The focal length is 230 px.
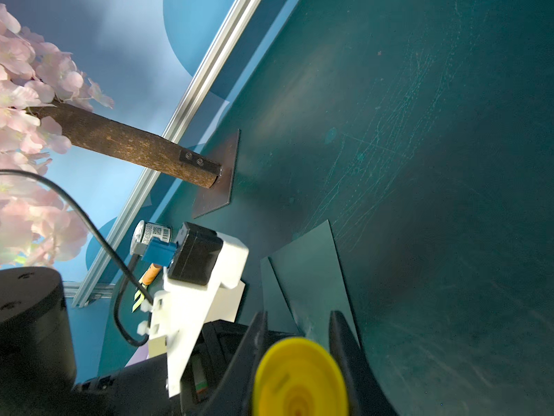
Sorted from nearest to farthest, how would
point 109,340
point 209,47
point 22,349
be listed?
point 22,349 < point 209,47 < point 109,340

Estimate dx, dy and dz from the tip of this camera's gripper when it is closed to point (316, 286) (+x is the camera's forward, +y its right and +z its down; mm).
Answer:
(136, 29, 26)

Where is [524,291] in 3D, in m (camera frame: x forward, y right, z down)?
(0.127, 0.142, 0.044)

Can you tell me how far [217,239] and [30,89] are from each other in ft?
0.904

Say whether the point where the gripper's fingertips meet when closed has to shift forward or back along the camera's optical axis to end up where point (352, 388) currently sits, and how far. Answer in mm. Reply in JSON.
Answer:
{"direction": "back", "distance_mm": 29}

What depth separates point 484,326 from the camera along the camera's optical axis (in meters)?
0.137

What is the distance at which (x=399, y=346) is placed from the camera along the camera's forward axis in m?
0.167

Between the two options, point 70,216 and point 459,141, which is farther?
point 70,216

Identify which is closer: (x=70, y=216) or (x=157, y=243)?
(x=157, y=243)

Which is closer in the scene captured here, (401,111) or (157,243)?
(157,243)

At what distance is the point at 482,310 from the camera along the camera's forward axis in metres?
0.139

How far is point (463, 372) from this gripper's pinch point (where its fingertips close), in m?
0.120

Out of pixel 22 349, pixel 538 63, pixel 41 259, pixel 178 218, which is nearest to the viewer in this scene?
pixel 22 349

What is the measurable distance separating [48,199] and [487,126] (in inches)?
17.36

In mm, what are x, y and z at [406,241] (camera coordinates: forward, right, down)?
(181, 104, 24)

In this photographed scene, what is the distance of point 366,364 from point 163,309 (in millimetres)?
146

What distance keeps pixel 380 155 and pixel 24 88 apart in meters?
0.376

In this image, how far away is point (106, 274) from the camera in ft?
2.637

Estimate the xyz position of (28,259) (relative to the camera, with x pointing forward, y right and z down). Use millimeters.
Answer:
(290, -284, 54)

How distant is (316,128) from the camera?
29.6 cm

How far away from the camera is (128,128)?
367 millimetres

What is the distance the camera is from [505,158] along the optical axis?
146 millimetres

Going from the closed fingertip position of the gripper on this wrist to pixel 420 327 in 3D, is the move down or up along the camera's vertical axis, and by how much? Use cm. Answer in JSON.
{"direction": "down", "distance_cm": 3.2}

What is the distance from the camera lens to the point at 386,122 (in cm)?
22.0

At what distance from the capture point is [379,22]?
260 millimetres

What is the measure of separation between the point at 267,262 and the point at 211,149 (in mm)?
338

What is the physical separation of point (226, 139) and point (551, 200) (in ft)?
1.540
